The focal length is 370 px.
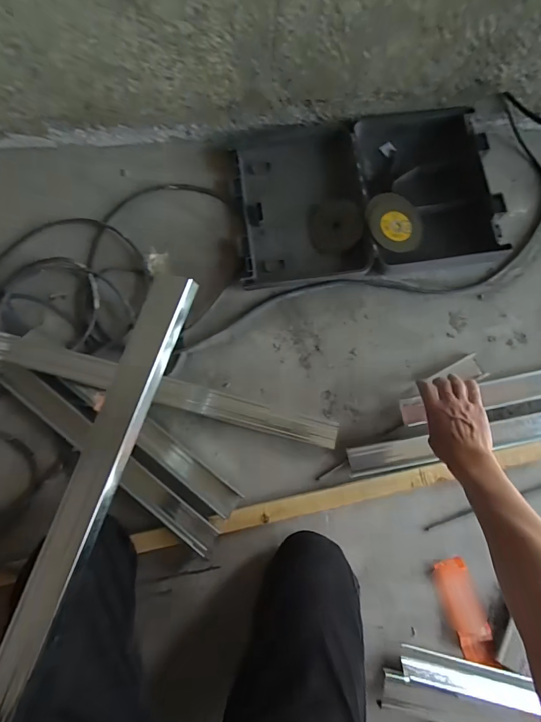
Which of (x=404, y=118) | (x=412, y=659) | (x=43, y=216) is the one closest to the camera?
(x=412, y=659)

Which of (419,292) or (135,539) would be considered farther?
(419,292)

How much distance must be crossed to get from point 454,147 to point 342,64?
0.864 ft

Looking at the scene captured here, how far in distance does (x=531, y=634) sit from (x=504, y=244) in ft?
1.990

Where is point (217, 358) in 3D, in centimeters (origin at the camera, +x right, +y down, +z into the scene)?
(-10.0, -0.5, 69.5)

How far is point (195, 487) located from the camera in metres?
0.647

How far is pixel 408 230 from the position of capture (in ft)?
2.254

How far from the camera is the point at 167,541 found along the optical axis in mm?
624

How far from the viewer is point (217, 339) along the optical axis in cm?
70.3

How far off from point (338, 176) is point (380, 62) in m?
0.183

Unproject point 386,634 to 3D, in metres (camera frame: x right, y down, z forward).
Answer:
(0.192, 0.452, 0.615)

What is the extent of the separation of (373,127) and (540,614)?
858mm

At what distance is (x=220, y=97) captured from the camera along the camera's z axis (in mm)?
688

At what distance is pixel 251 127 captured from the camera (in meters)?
0.764

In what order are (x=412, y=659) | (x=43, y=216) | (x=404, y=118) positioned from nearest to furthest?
(x=412, y=659), (x=404, y=118), (x=43, y=216)

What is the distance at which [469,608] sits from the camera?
23.86 inches

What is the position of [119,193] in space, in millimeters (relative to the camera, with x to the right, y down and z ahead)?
(-313, -346, 772)

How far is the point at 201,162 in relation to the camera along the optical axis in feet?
2.474

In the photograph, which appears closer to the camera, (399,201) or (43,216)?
(399,201)

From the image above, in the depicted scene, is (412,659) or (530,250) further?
(530,250)

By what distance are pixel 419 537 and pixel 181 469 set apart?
16.88 inches

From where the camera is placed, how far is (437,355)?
2.283 feet

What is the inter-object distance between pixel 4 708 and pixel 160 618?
0.904 ft
